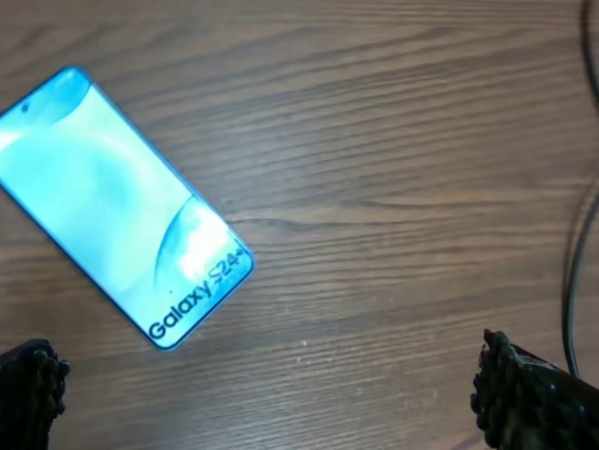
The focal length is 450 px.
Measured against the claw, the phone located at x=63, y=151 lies left.
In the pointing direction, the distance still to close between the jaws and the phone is sixteen centimetres.
